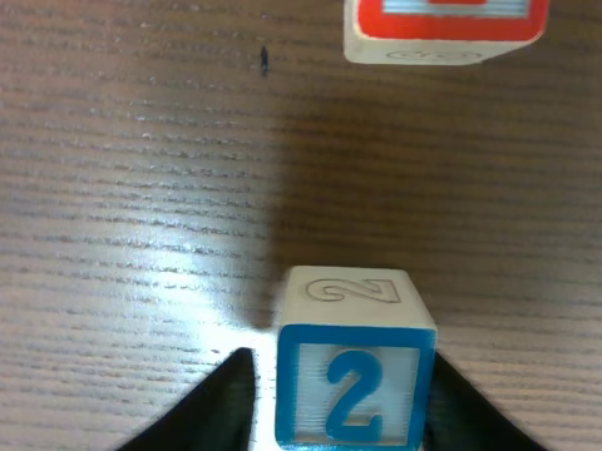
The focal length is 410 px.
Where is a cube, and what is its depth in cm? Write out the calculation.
Position in the image: (356, 342)
Endpoints: (277, 356), (431, 361)
Span in the image = √((431 - 277)² + (361 - 356)²) = 154 px
Real span ≈ 2.9 cm
Distance = focal length × real span / span in the image = 410 × 2.9 / 154 = 7.7 cm
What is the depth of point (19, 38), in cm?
8.8
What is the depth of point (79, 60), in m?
0.089
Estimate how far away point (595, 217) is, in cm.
10.2
